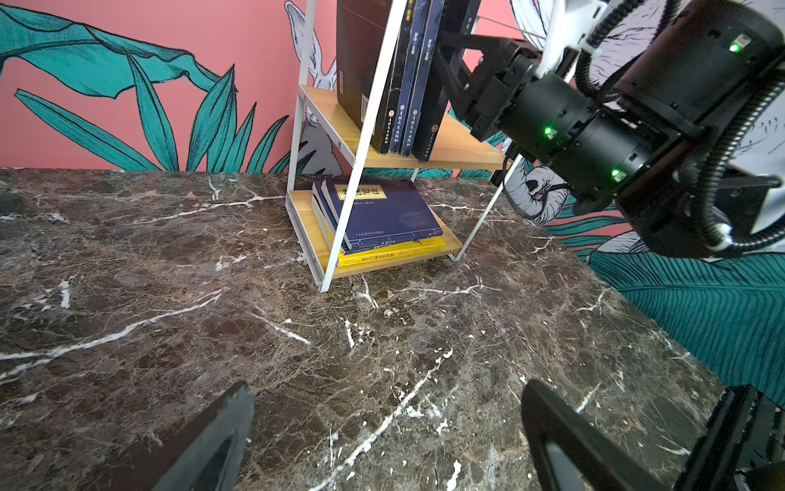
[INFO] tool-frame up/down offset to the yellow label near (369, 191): down by 62mm
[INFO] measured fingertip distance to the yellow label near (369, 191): 410mm
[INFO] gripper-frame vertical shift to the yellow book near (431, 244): down by 144mm
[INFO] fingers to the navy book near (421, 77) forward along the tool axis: 248mm
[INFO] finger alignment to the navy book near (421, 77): right by 41mm, then up by 97mm
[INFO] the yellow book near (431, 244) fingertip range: 410mm
